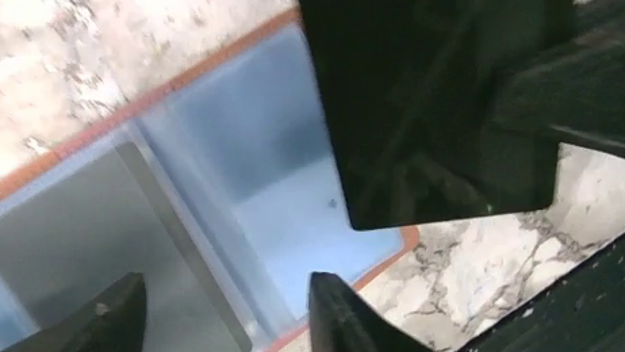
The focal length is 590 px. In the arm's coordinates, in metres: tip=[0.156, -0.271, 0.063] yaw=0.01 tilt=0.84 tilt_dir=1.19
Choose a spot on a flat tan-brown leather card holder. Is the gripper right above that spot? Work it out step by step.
Flat tan-brown leather card holder: at (218, 206)
Where the gripper would land: (172, 251)
Offset right in the picture ≈ 0.016 m
Offset up in the picture ≈ 0.014 m
Picture right, in the arm's axes = (cos(yaw), sin(yaw)) = (cos(0.01), sin(0.01)) = (1.000, 0.010)
Picture up, in the arm's axes = (-sin(yaw), cos(yaw)) = (-0.010, 1.000)
Move = offset right × picture right + offset up × picture up = 0.016 × (1.000, 0.010) + 0.014 × (-0.010, 1.000) = (0.016, 0.014) m
New position = tip + move = (0.156, -0.271) + (0.016, 0.014) = (0.172, -0.257) m
Length of the move = √(0.016² + 0.014²) = 0.021 m
Lined up (within 0.02 m)? 0.021 ≥ 0.02, so no
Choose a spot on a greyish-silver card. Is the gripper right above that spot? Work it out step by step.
Greyish-silver card: at (98, 247)
Where the gripper would land: (172, 251)
Offset right in the picture ≈ -0.024 m
Offset up in the picture ≈ 0.003 m
Picture right, in the arm's axes = (cos(yaw), sin(yaw)) = (cos(0.01), sin(0.01)) = (1.000, 0.010)
Picture up, in the arm's axes = (-sin(yaw), cos(yaw)) = (-0.010, 1.000)
Move = offset right × picture right + offset up × picture up = -0.024 × (1.000, 0.010) + 0.003 × (-0.010, 1.000) = (-0.024, 0.003) m
New position = tip + move = (0.156, -0.271) + (-0.024, 0.003) = (0.132, -0.268) m
Length of the move = √((-0.024)² + 0.003²) = 0.024 m
Lined up (within 0.02 m)? 0.024 ≥ 0.02, so no
